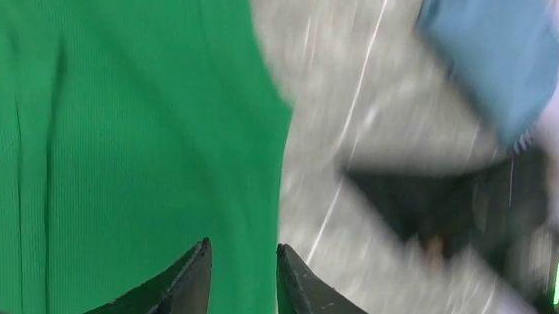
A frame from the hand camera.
Give me the side offset to the teal fabric at column 486, row 20, measured from the fingertips. Measure in meters. Reply in plain English. It comes to 0.244 m right.
Robot, how far are your fingertips from the ribbed fabric at column 115, row 117, in meters? Reply in plain English. Around 0.150 m to the ribbed fabric at column 115, row 117.
